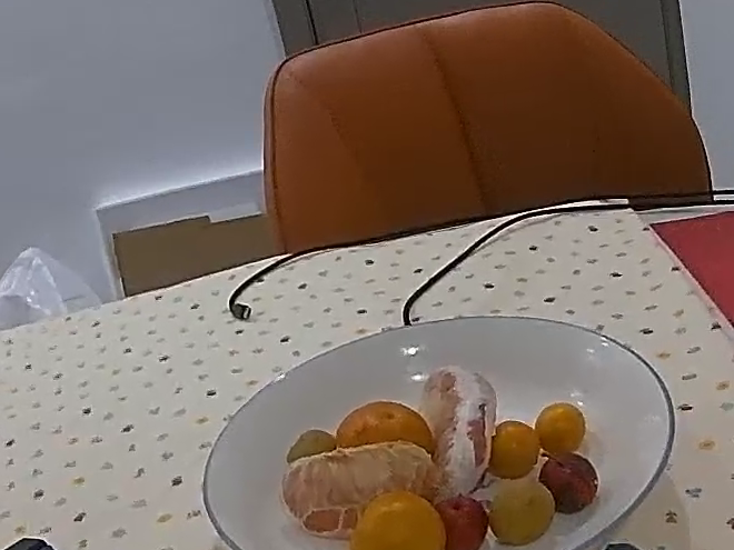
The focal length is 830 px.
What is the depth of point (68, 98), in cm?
179.5
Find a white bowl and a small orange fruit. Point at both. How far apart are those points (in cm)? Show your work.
White bowl: at (535, 360), depth ≈ 41.1 cm
Small orange fruit: at (399, 536), depth ≈ 30.3 cm
Offset in the image plane ≈ 10.2 cm
Depth offset = 41.1 - 30.3 = 10.8 cm
Straight-line distance = √(offset in the image plane² + depth offset²) = √(10.2² + 10.8²) = 14.9 cm
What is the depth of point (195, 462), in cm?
44.8
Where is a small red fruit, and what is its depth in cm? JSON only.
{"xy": [467, 520], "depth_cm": 32.3}
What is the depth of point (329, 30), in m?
1.708
